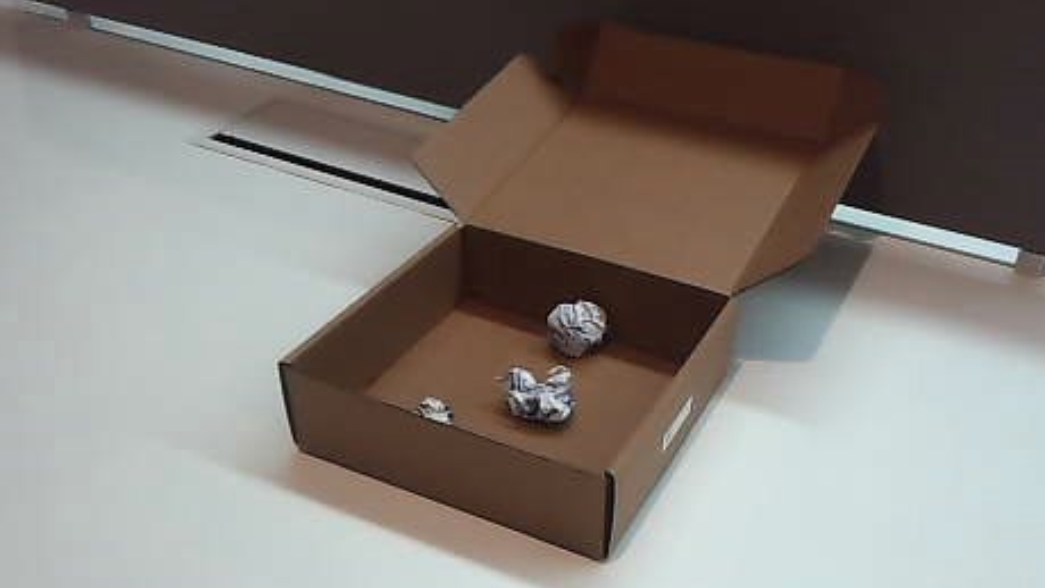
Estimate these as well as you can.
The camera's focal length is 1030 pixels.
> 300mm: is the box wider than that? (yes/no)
No
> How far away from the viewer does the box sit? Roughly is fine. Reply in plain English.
Along the camera's viewing axis, the box is 734mm out.
